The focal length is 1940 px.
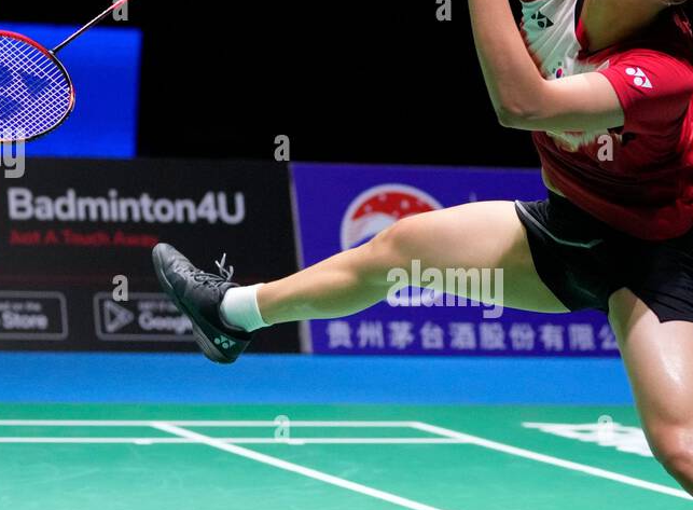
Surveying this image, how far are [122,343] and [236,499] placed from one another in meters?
4.19

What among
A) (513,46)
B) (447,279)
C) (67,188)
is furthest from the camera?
(67,188)

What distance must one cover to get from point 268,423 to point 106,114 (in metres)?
6.74

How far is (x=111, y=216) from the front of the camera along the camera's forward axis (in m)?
11.0

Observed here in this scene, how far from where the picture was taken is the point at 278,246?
11196 mm

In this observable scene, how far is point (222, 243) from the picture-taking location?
1113cm

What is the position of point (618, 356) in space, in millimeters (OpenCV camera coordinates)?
(1647, 613, 11666)

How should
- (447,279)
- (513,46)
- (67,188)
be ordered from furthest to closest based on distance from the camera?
(67,188) > (447,279) > (513,46)

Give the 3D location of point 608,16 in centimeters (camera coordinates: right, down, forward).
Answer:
(62, -56, 456)

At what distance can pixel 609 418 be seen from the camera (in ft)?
30.4

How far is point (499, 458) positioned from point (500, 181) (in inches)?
141

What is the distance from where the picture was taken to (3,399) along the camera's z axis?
943cm

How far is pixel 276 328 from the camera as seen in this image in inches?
453

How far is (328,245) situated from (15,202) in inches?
70.0

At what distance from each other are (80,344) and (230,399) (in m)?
1.66

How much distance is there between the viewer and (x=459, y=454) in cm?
814

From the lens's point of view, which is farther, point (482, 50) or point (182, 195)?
point (182, 195)

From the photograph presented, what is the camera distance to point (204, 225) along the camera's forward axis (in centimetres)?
1115

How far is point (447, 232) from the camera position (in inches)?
194

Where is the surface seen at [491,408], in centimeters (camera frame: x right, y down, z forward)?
(72, 76, 958)

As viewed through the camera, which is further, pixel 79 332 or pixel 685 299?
pixel 79 332

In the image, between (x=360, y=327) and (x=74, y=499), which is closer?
(x=74, y=499)

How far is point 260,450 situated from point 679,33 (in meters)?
4.01
